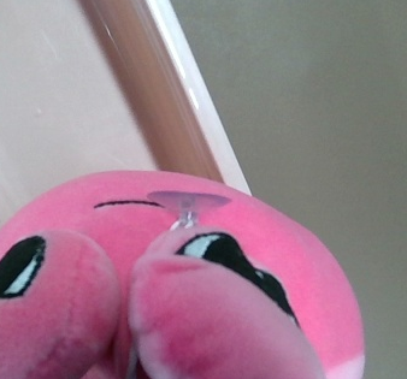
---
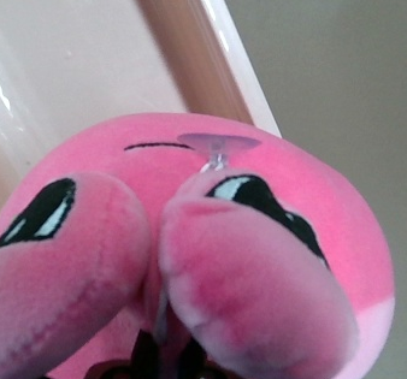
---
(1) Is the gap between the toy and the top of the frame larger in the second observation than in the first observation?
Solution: No
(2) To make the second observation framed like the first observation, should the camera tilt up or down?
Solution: Up
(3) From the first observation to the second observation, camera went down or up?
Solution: Down
